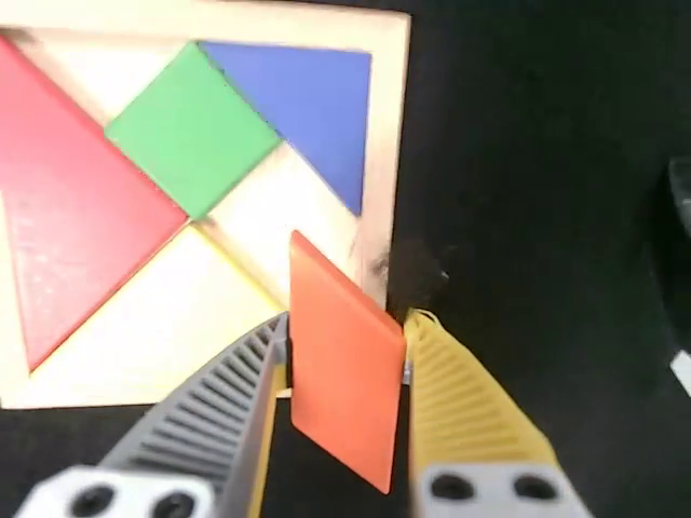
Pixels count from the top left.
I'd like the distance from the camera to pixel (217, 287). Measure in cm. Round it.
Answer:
I'd say 15 cm.
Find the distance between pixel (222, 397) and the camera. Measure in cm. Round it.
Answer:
10 cm from the camera.
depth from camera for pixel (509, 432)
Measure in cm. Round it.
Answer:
Somewhere near 9 cm.
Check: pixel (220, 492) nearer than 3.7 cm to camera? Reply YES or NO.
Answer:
NO
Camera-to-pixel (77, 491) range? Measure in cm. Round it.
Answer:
7 cm, roughly.
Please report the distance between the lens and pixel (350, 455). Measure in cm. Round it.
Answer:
Roughly 14 cm from the viewpoint.
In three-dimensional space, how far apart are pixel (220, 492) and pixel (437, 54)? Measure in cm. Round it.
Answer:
About 13 cm apart.
